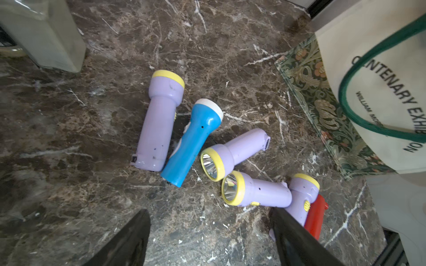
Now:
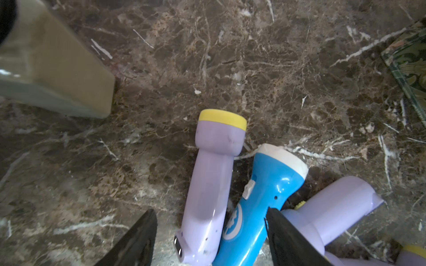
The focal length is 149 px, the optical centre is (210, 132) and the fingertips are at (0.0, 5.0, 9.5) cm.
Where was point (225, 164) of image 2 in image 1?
[170, 105]
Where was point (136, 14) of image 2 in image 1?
[104, 9]
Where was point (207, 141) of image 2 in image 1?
[158, 89]
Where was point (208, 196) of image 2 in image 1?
[157, 123]
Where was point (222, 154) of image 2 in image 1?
[169, 98]
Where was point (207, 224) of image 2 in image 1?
[155, 140]
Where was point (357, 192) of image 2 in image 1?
[256, 133]
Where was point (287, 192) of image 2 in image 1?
[211, 125]
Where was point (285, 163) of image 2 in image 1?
[210, 107]
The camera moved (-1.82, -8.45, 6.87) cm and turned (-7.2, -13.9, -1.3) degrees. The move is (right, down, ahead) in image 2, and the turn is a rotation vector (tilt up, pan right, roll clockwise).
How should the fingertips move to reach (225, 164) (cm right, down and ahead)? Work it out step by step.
Match in image 1: (170, 105)
Lens distortion: small
With the camera's turn undone = (170, 105) rotated by (7.2, 13.9, 1.3) degrees = (207, 86)
Shift in y = 86 - 164 = -78 px
Pixels from centre = 86 - 132 = -46 px
Depth = (focal length * move down - pixels from centre * move ahead) / shift = (149 * (-8.45) - (-46) * 6.87) / (-78) = (-1259.05 - (-316.02)) / (-78) = -943.03 / (-78) = 12.1 cm
Right of the camera ≈ 1.1 cm
Down from the camera ≈ 2.4 cm
From the fingertips = (right, down, depth) - fingertips = (1.1, 2.4, 12.1) - (0.0, 5.0, 9.5) = (1.1, -2.6, 2.6) cm
Would closing now pinch that exact spot? no
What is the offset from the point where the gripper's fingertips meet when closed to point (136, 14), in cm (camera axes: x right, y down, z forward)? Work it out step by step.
Match in image 1: (104, 9)
Lens distortion: small, but non-square pixels can throw off triangulation
Depth ≈ 16.1 cm
Right of the camera ≈ -8.1 cm
Down from the camera ≈ -12.0 cm
From the fingertips = (right, down, depth) - fingertips = (-8.1, -12.0, 16.1) - (0.0, 5.0, 9.5) = (-8.1, -17.0, 6.6) cm
Would closing now pinch that exact spot? no
